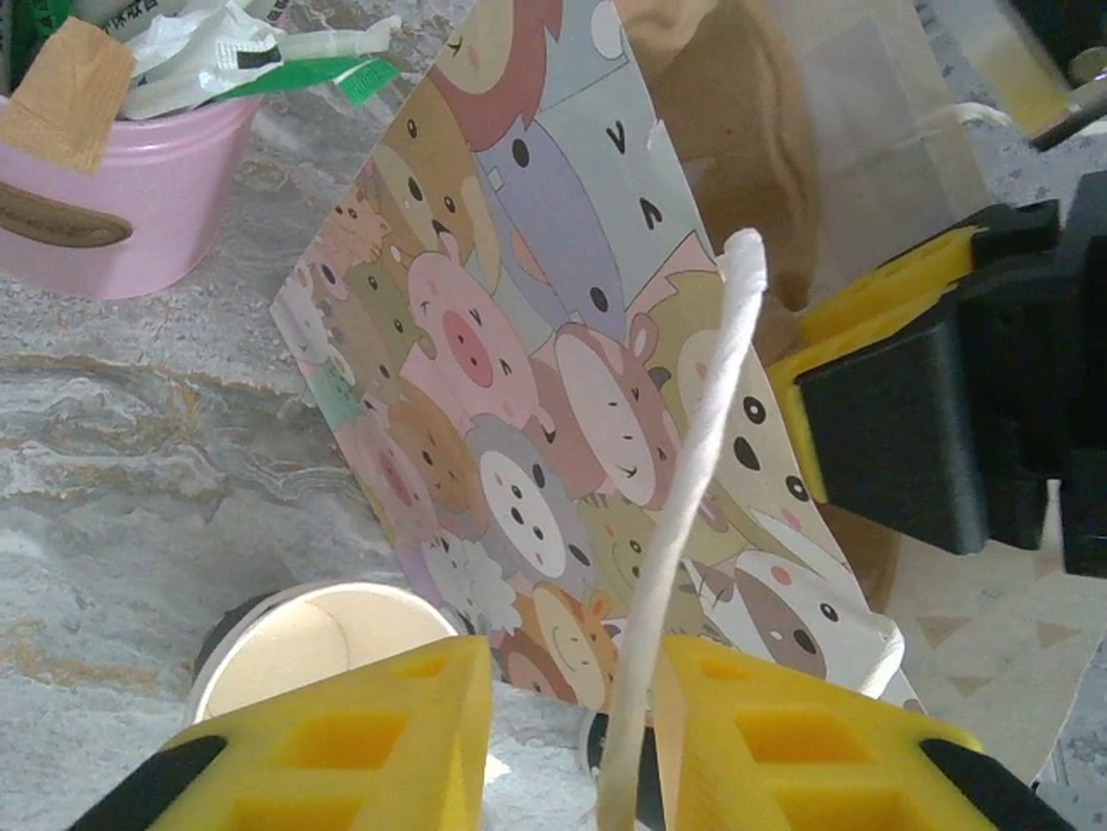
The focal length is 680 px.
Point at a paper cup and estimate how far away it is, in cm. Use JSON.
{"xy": [289, 639], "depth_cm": 29.9}
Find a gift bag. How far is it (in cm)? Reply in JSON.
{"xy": [497, 315], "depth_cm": 18.6}
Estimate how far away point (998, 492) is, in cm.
14.8
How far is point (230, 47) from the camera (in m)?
0.135
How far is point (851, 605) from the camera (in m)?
0.140
